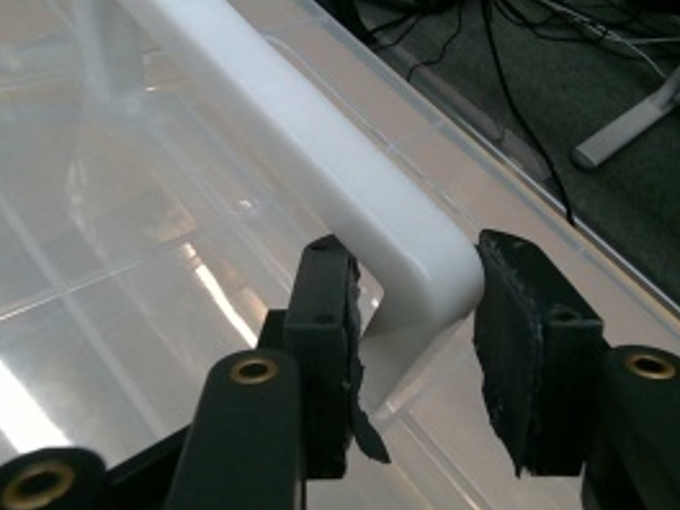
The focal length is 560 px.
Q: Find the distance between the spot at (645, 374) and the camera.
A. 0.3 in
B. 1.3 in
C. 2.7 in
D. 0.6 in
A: C
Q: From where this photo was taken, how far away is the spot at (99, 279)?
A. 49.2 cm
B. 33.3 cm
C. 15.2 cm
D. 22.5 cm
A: B
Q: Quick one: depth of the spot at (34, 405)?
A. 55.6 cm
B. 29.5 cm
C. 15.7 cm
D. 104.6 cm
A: B
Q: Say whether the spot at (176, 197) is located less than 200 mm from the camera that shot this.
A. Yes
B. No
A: B
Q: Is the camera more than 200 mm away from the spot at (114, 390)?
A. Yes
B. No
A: A
